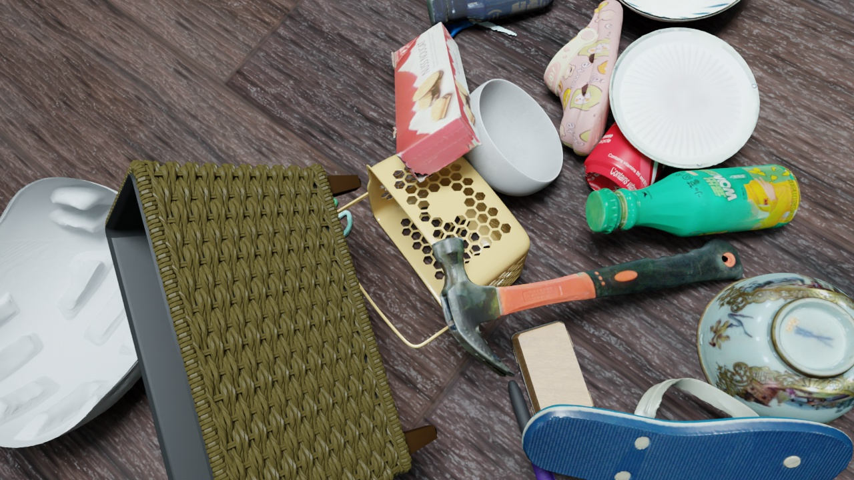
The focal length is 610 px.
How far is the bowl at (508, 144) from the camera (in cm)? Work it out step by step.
Opposite edges: (506, 80), (506, 195)
Actual size ≈ 13.0 cm
Size in pixels = 195 - 80 = 115 px
Depth = focal length × actual size / size in pixels = 610 × 13.0 / 115 = 69.0 cm
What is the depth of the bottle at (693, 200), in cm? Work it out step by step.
Opposite edges: (584, 211), (800, 195)
Actual size ≈ 22.2 cm
Size in pixels = √((800 - 584)² + (211 - 195)²) = 217 px
Depth = focal length × actual size / size in pixels = 610 × 22.2 / 217 = 62.4 cm
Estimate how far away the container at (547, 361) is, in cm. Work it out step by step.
Opposite edges: (538, 326), (563, 404)
Actual size ≈ 8.4 cm
Size in pixels = √((563 - 538)² + (404 - 326)²) = 82 px
Depth = focal length × actual size / size in pixels = 610 × 8.4 / 82 = 62.5 cm
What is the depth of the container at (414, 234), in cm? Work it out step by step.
Opposite edges: (379, 162), (508, 285)
Actual size ≈ 19.3 cm
Size in pixels = √((508 - 379)² + (285 - 162)²) = 178 px
Depth = focal length × actual size / size in pixels = 610 × 19.3 / 178 = 66.1 cm
